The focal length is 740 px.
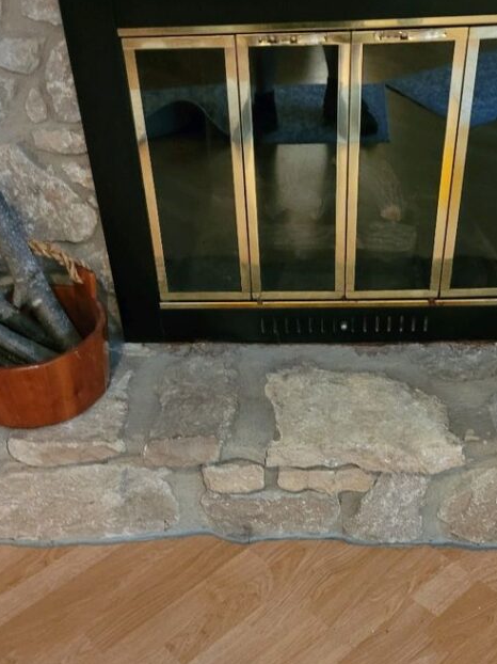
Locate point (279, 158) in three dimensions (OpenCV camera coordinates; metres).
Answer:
(0.06, -0.32, 1.44)

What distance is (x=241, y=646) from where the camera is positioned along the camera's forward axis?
125 cm

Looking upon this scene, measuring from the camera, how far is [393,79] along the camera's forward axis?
1.34 metres

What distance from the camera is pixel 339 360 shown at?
5.08 feet

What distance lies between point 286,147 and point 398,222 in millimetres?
268

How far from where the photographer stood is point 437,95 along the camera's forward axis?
135 cm

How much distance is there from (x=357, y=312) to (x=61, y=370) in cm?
61

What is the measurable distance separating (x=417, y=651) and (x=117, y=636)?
52 cm

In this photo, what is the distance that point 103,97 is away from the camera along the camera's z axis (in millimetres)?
1393

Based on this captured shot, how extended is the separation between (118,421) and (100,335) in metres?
0.16

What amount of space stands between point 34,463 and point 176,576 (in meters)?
0.34

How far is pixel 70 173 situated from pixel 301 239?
0.47 meters

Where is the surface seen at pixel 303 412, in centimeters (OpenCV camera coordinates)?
(11, 16, 142)

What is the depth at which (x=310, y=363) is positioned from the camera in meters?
1.54

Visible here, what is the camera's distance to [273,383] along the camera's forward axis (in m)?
1.49

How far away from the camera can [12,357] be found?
138 cm

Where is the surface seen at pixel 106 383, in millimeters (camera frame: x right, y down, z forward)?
(-281, 104, 1484)

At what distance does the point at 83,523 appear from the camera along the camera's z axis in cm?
146
